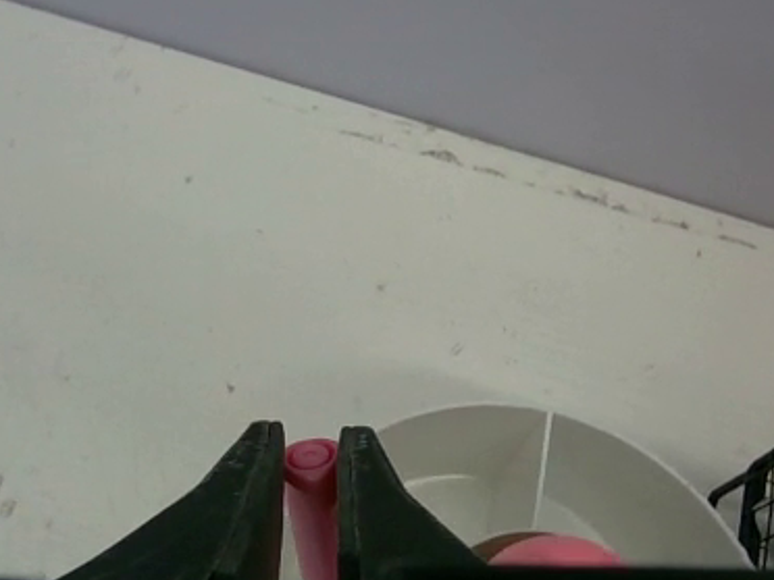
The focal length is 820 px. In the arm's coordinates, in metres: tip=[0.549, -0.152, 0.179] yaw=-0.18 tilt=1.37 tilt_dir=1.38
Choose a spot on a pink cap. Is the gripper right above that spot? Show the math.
Pink cap: at (313, 508)
Spot straight below the gripper: (310, 446)
Error right in the picture ≈ 0.001 m
Error up in the picture ≈ -0.011 m
Picture right, in the arm's axes = (cos(yaw), sin(yaw)) = (cos(-0.18), sin(-0.18)) = (0.984, -0.179)
Picture up, in the arm's axes = (-sin(yaw), cos(yaw)) = (0.179, 0.984)
Move = error right * picture right + error up * picture up = 0.001 * (0.984, -0.179) + (-0.011) * (0.179, 0.984) = (-0.001, -0.011) m
Goal = tip + move = (0.549, -0.152) + (-0.001, -0.011) = (0.548, -0.163) m
Length of the move = sqrt((-0.001)^2 + (-0.011)^2) = 0.011 m
Lined up (within 0.02 m)? 0.011 < 0.02, so yes
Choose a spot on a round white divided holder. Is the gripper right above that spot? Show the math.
Round white divided holder: at (618, 454)
Spot straight below the gripper: (310, 446)
Error right in the picture ≈ 0.092 m
Error up in the picture ≈ 0.029 m
Picture right, in the arm's axes = (cos(yaw), sin(yaw)) = (cos(-0.18), sin(-0.18)) = (0.984, -0.179)
Picture up, in the arm's axes = (-sin(yaw), cos(yaw)) = (0.179, 0.984)
Move = error right * picture right + error up * picture up = 0.092 * (0.984, -0.179) + 0.029 * (0.179, 0.984) = (0.096, 0.012) m
Goal = tip + move = (0.549, -0.152) + (0.096, 0.012) = (0.645, -0.140) m
Length of the move = sqrt(0.096^2 + 0.012^2) = 0.097 m
Lined up (within 0.02 m)? 0.097 >= 0.02, so no
